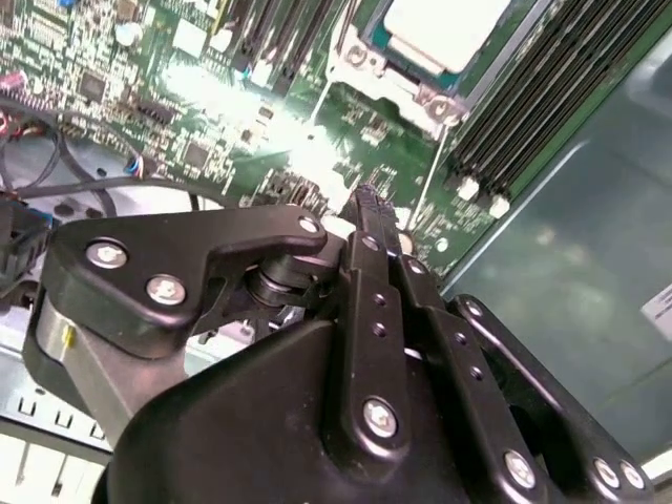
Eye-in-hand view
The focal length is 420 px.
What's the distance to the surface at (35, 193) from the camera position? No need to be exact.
8 inches from the camera.
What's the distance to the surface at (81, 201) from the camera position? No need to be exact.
10 inches from the camera.
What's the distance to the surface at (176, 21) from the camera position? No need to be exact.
7 inches from the camera.
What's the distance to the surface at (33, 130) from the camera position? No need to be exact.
8 inches from the camera.
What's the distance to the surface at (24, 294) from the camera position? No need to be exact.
8 inches from the camera.
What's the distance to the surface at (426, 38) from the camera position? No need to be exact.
7 inches from the camera.
